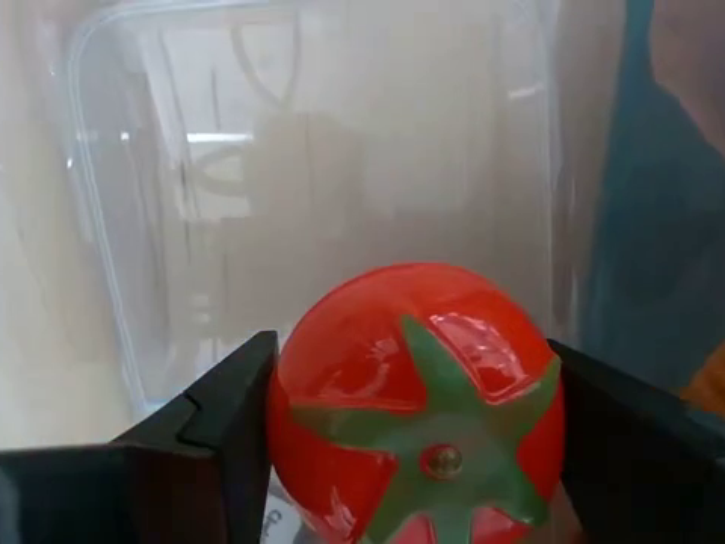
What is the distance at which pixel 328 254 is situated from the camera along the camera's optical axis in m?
0.137

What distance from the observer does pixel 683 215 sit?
0.142 m

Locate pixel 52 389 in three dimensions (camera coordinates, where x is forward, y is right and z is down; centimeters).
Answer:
(13.6, -8.7, 3.3)

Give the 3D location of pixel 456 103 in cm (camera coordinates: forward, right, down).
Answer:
(13.3, 2.6, -4.6)

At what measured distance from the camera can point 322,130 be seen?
13.1cm

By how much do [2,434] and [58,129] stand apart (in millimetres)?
87

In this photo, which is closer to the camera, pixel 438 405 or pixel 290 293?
pixel 438 405

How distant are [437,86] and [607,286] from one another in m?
0.077

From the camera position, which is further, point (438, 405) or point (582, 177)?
point (582, 177)

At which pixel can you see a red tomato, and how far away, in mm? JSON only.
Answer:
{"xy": [413, 401], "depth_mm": 75}

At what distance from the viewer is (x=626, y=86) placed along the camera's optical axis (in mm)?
136

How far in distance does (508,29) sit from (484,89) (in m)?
0.017

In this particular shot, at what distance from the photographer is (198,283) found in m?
0.135

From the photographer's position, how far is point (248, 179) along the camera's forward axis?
13.1cm

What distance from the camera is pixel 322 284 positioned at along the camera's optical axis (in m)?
0.138

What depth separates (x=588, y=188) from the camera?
14.0cm

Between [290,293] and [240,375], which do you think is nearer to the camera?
[240,375]

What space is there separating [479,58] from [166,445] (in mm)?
120
